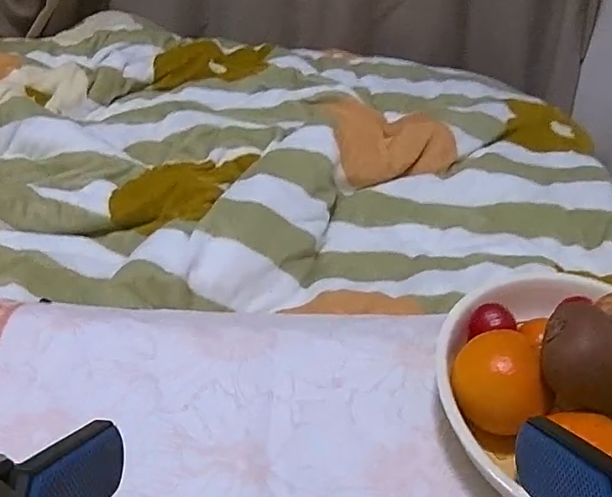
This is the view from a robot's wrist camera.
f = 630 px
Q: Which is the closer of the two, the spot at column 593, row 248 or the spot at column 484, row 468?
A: the spot at column 484, row 468
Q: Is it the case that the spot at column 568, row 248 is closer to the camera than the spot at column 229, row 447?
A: nope
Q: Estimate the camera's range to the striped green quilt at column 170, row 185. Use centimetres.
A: 77.5 centimetres
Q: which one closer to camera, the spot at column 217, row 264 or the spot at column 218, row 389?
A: the spot at column 218, row 389
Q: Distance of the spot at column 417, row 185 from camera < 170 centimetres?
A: yep
